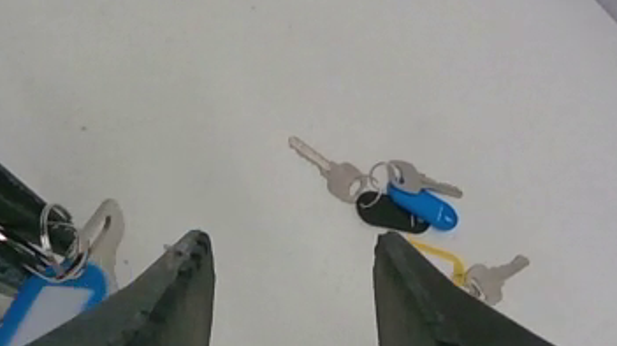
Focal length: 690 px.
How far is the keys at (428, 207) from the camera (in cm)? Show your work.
Actual size ≈ 4.5 cm
Edges: (395, 185), (456, 226)
Apparent size = √((456 − 395)² + (226 − 185)²) = 73 px
Depth = focal length × actual size / apparent size = 690 × 4.5 / 73 = 42.5 cm
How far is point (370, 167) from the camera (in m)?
0.419
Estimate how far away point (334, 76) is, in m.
0.444
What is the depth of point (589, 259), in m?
0.449
